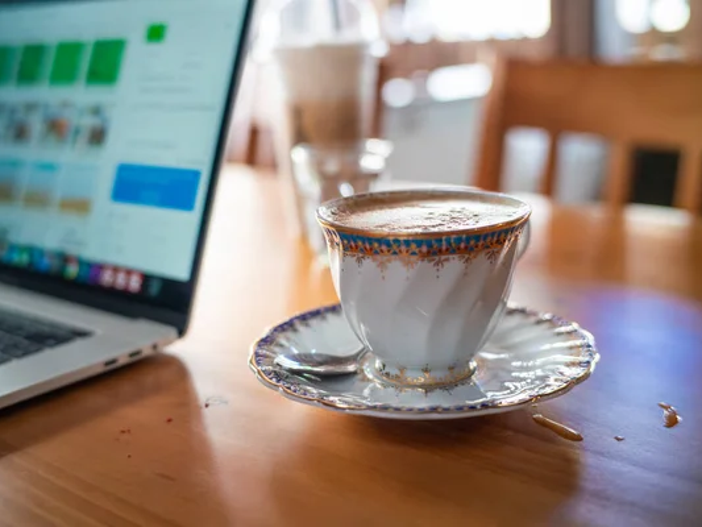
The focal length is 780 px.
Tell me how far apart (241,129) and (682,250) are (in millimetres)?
1853

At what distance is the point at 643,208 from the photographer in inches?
39.7

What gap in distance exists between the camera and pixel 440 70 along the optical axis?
269cm

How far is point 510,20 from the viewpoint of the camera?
2511mm

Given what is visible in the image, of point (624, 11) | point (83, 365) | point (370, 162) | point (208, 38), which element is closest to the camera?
point (83, 365)

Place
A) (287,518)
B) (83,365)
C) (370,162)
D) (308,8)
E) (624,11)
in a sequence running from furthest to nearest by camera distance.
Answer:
(624,11), (308,8), (370,162), (83,365), (287,518)

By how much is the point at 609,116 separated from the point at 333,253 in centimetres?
74

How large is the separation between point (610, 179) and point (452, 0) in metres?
1.74

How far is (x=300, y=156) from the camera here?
787mm

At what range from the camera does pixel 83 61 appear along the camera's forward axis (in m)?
0.66

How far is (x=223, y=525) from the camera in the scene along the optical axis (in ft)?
1.07

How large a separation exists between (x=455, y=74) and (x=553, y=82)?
164cm

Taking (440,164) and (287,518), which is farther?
(440,164)

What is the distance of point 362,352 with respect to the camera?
467 millimetres

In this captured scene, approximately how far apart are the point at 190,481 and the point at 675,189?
2.04 m

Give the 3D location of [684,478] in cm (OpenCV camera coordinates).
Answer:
(15, 10, 35)

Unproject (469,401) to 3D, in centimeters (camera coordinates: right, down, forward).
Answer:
(6, 7, 40)

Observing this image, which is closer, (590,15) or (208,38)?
(208,38)

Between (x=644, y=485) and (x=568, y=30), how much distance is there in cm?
218

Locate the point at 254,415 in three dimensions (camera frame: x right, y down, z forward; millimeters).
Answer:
(-53, 85, 433)

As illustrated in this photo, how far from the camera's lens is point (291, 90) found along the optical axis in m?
0.81

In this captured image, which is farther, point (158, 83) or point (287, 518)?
point (158, 83)

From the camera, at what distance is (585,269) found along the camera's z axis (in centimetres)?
74
